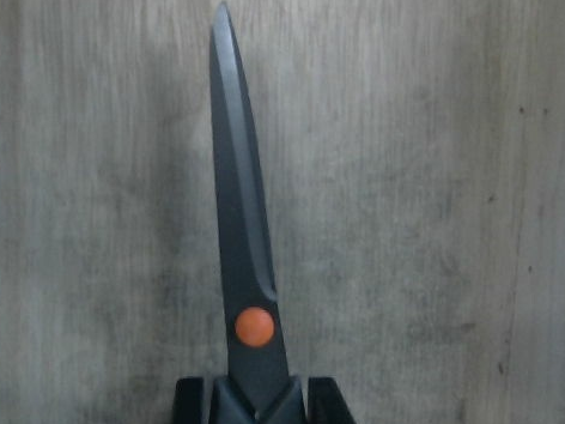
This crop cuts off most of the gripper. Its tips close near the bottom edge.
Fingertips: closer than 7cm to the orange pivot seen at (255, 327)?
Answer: Yes
